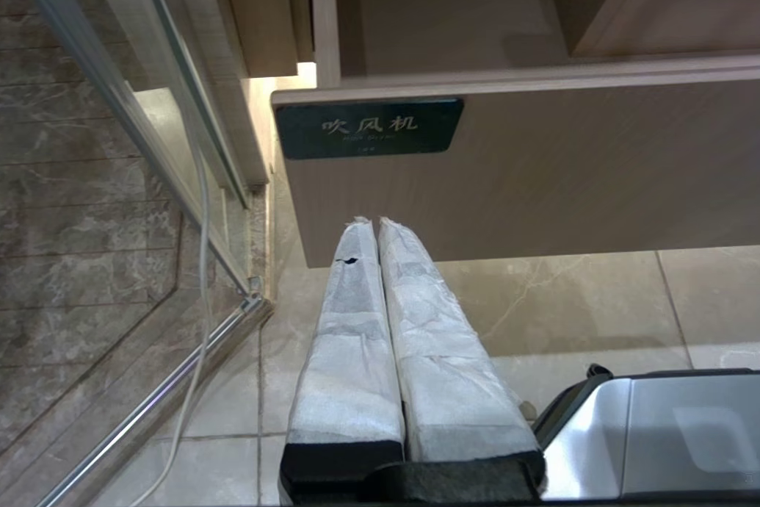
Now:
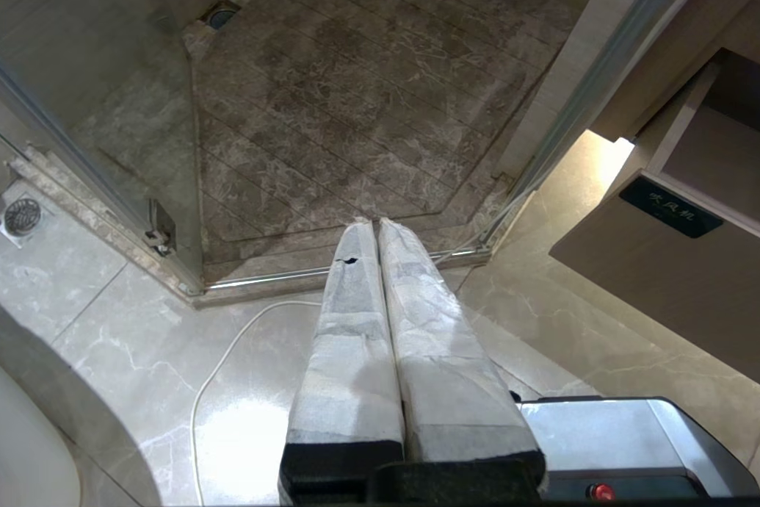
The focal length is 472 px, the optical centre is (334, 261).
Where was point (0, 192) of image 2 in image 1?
out of view
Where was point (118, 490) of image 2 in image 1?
out of view
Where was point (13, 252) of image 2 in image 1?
out of view
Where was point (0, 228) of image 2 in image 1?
out of view
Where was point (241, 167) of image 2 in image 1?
hidden
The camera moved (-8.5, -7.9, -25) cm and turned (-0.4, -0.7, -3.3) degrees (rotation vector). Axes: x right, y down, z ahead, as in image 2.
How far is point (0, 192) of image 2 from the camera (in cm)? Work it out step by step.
Same point in image 1: out of view, so can't triangulate
Estimated depth ≈ 103.3 cm
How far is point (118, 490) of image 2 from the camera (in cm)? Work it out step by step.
Same point in image 1: out of view, so can't triangulate
Estimated depth ≈ 81.2 cm
